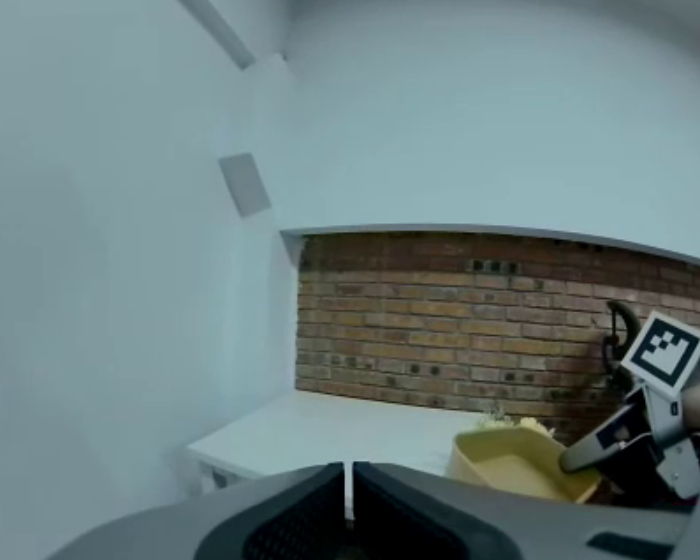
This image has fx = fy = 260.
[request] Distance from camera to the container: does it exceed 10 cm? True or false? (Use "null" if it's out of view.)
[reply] True
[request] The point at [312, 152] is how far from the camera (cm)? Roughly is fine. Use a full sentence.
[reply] From the viewpoint of this photo, the point at [312, 152] is 107 cm away.
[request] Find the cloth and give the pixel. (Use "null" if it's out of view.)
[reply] null
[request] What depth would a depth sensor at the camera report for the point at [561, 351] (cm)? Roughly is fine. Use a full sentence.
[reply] The z-distance from the camera to the point at [561, 351] is 85 cm.
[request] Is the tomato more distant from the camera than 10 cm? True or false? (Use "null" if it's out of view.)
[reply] null
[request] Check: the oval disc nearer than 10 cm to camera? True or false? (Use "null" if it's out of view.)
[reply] null
